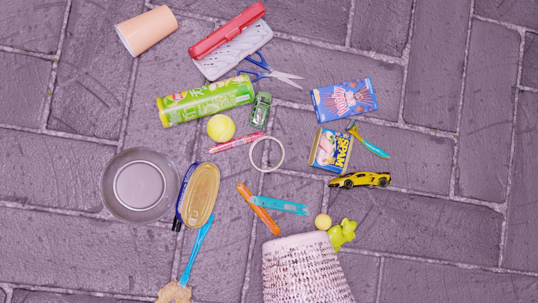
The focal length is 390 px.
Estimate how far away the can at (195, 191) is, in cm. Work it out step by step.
Edge pixels: (207, 162), (188, 227)
True size across the line of sight ≈ 15.1 cm
Size in pixels = √((207 - 188)² + (227 - 162)²) = 68 px
Distance = focal length · true size / size in pixels = 390 · 15.1 / 68 = 86.6 cm
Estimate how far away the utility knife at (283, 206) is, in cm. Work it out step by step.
Edge pixels: (248, 198), (310, 212)
True size across the line of sight ≈ 15.0 cm
Size in pixels = √((310 - 248)² + (212 - 198)²) = 64 px
Distance = focal length · true size / size in pixels = 390 · 15.0 / 64 = 91.4 cm
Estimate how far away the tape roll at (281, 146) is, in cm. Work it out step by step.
Edge pixels: (266, 135), (266, 172)
True size across the line of sight ≈ 8.8 cm
Size in pixels = 172 - 135 = 37 px
Distance = focal length · true size / size in pixels = 390 · 8.8 / 37 = 92.8 cm
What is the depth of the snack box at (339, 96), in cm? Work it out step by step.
Edge pixels: (313, 107), (374, 92)
True size across the line of sight ≈ 15.5 cm
Size in pixels = √((374 - 313)² + (107 - 92)²) = 63 px
Distance = focal length · true size / size in pixels = 390 · 15.5 / 63 = 96.0 cm
